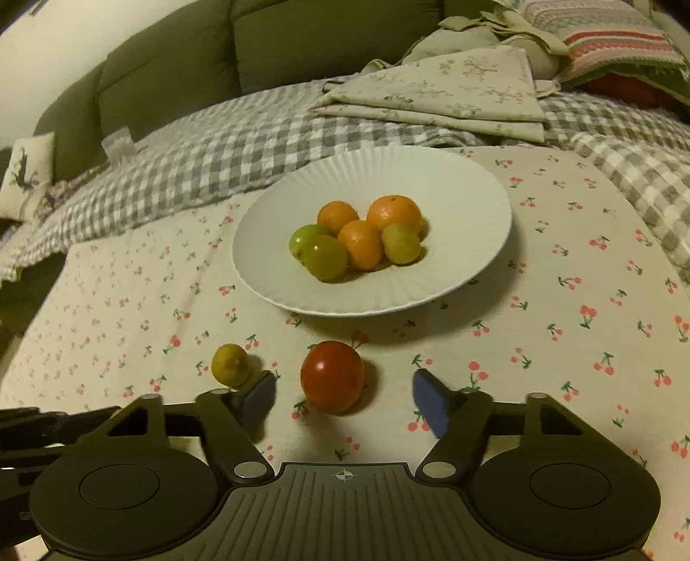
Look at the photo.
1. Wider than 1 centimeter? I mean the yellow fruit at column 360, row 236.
Yep.
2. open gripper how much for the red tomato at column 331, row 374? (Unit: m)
About 0.034 meters.
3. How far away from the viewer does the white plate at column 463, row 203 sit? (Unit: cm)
Somewhere near 23.4 centimeters.
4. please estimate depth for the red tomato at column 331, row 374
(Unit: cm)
It's 15.8 centimeters away.
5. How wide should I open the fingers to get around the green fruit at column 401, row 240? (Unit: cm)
2.5 centimeters wide.
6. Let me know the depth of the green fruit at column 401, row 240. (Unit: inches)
Somewhere near 8.2 inches.
